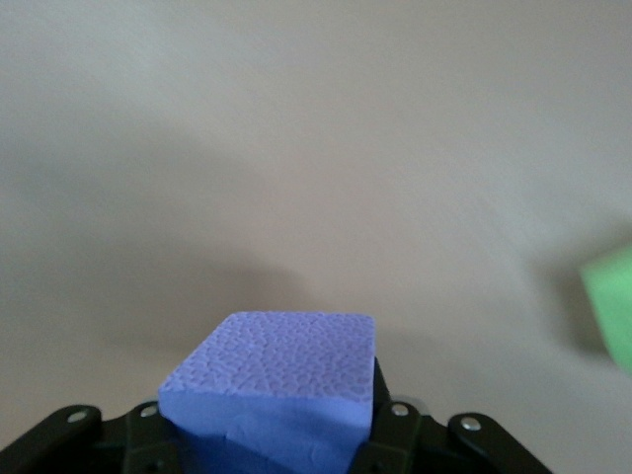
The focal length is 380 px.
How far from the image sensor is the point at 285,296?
0.749 ft

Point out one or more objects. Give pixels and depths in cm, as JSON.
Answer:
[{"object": "purple block", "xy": [277, 379], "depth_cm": 11.0}, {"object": "green block", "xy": [611, 301], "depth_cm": 20.8}]

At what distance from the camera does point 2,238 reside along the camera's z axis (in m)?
0.224

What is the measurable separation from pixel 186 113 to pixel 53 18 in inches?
3.40

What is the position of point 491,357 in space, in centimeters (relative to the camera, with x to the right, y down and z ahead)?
(10.6, 7.2, 23.3)

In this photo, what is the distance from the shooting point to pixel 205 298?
8.99 inches

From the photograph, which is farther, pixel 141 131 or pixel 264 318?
pixel 141 131

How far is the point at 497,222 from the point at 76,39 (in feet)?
0.849

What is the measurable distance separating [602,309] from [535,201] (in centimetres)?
7.2

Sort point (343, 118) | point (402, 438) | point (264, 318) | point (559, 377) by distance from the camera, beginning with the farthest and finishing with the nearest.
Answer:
point (559, 377), point (343, 118), point (264, 318), point (402, 438)

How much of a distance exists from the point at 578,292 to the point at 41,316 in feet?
1.063

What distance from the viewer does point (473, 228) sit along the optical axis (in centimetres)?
22.3

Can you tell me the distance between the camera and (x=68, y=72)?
0.212 metres

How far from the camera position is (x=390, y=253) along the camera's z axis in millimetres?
225

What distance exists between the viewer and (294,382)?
0.356 feet

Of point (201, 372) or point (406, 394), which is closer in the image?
point (201, 372)

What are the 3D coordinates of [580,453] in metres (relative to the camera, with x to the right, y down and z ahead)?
(0.166, 0.135, 0.241)

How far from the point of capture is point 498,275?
0.743 feet
